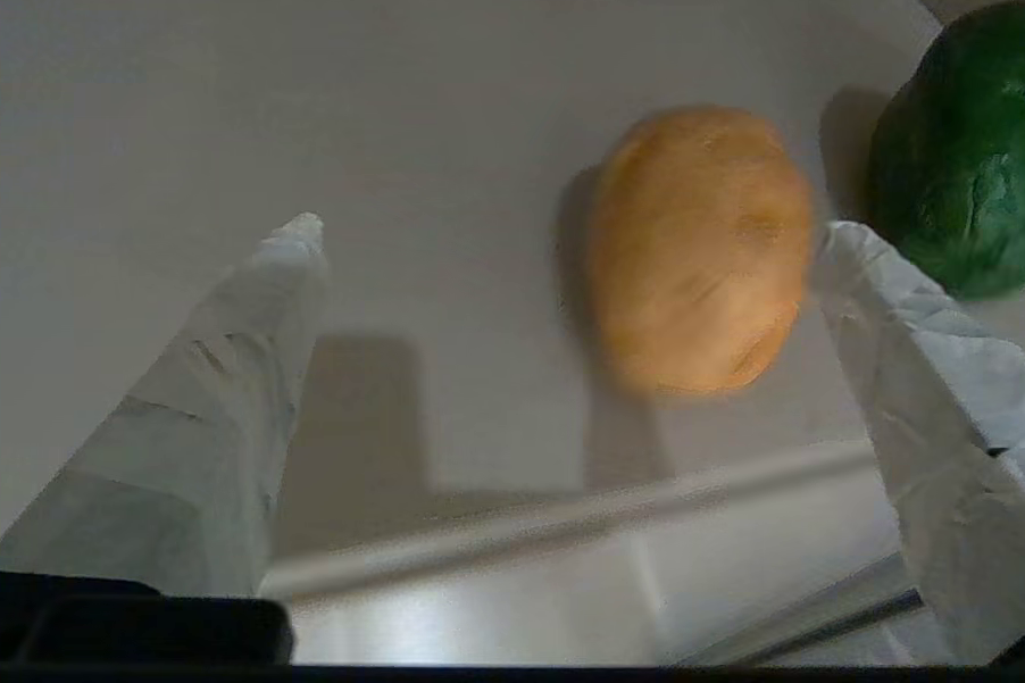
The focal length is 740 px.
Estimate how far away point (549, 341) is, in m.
0.234
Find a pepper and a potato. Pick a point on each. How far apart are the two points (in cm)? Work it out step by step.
Pepper: pixel (1023, 133), depth ≈ 20.8 cm
Potato: pixel (705, 213), depth ≈ 18.5 cm
Gap in the image plane ≈ 10.0 cm
Depth gap = 20.8 − 18.5 = 2.3 cm
Straight-line distance = √(gap in the image plane² + depth gap²) = √(10.0² + 2.3²) = 10.3 cm
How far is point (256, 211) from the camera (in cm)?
24.8
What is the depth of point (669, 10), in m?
0.338
